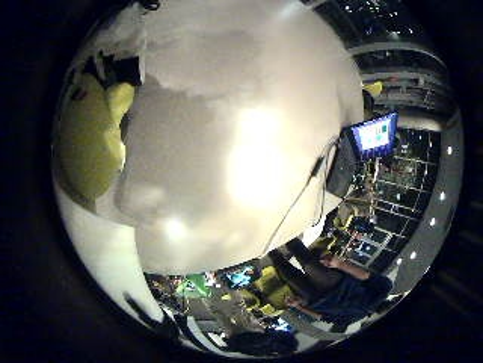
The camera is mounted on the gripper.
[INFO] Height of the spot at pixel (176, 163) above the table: 0.0 centimetres
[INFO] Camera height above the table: 16.5 centimetres
